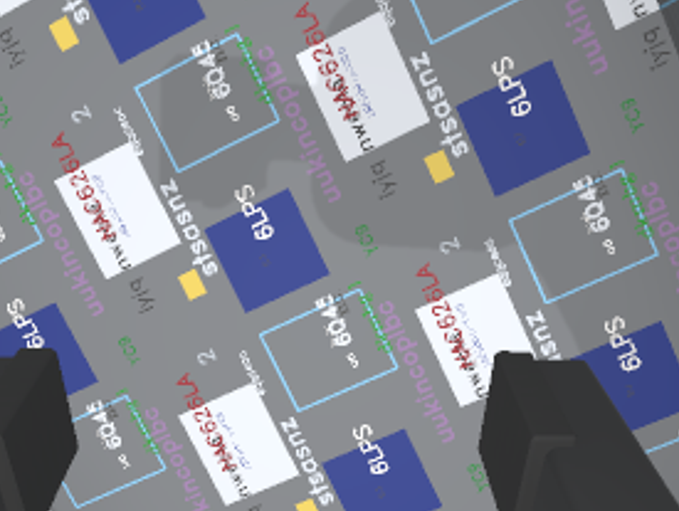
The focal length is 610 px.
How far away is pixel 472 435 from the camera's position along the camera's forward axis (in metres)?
0.191

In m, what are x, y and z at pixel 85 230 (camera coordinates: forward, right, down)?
(0.188, -0.079, -0.008)

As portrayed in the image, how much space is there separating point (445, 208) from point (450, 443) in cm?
7.3

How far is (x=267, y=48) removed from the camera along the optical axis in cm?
17.9

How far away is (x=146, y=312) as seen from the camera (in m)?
0.191

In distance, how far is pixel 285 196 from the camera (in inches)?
7.24

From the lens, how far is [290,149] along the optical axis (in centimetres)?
18.2

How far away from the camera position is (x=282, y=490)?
196 millimetres

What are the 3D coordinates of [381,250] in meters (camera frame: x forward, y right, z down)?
(0.185, 0.013, -0.001)

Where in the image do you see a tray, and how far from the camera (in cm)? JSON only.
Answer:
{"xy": [312, 225], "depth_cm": 18.5}

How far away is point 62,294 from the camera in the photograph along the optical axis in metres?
0.191

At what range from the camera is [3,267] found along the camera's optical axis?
0.191 metres
